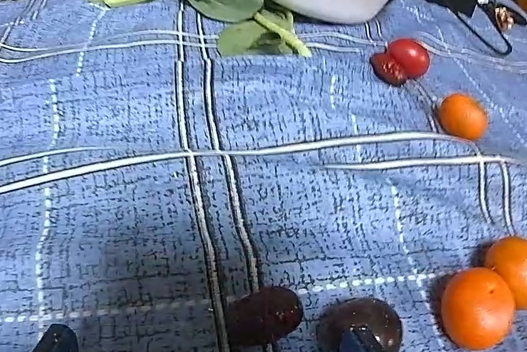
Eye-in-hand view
Q: Trimming the picture from its left side, which would disappear sooner: the orange fruit @ x=477, y=303 or the wrinkled dark fruit @ x=267, y=314?
A: the wrinkled dark fruit
Q: Which image direction, right or left, takes a centred tool away from the orange fruit @ x=477, y=303?
A: left
